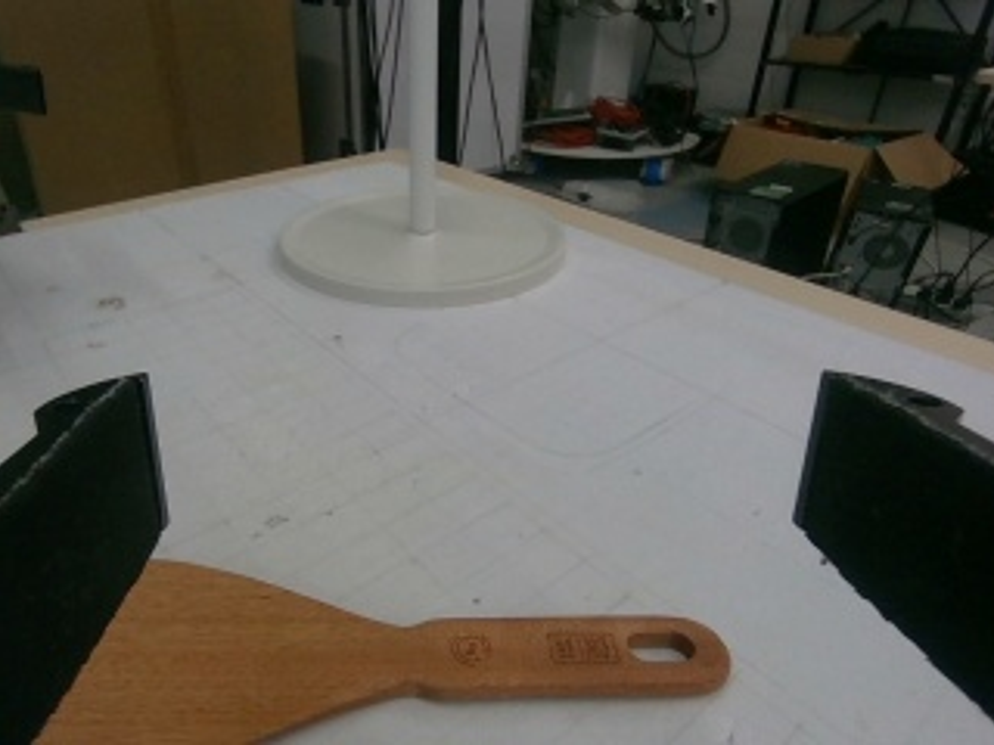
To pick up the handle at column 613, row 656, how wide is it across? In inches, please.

About 0.9in

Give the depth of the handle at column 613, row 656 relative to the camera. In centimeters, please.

About 19.5cm

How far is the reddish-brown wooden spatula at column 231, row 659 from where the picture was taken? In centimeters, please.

About 20.2cm

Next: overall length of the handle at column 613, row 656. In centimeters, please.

About 9.1cm

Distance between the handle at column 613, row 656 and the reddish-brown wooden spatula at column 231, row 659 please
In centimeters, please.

About 11.3cm

